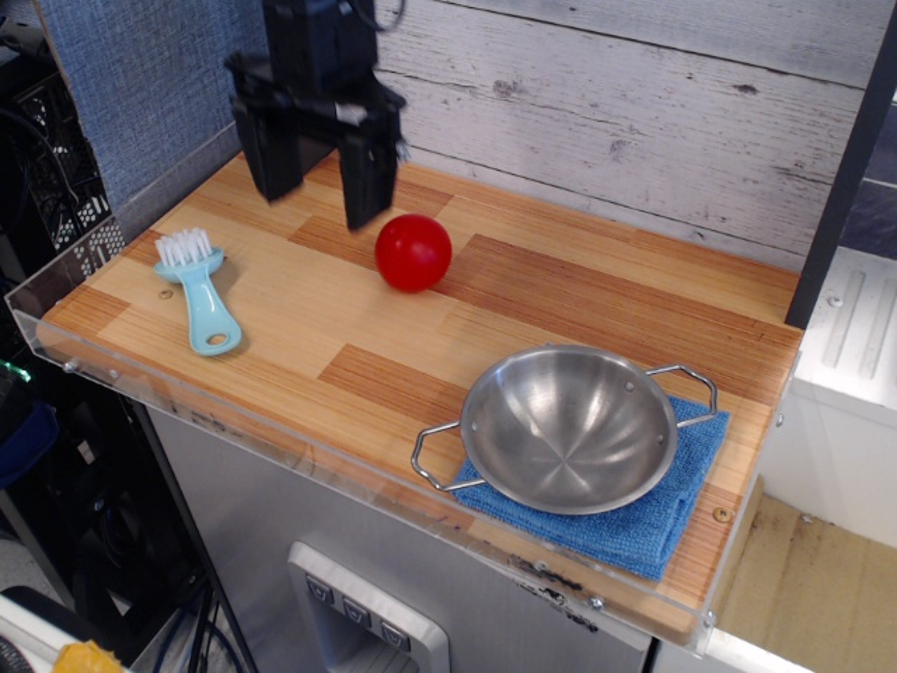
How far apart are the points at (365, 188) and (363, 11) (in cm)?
7.9
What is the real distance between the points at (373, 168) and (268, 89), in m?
0.07
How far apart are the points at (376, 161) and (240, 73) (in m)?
0.08
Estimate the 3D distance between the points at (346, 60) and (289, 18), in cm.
3.4
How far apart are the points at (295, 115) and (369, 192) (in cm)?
5.4
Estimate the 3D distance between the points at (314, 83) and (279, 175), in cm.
7.2
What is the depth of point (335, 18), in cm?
37.0
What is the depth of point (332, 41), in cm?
37.3
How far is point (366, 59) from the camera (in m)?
0.40
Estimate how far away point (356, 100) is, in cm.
37.1
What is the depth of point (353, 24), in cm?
38.2
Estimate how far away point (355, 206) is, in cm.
39.9
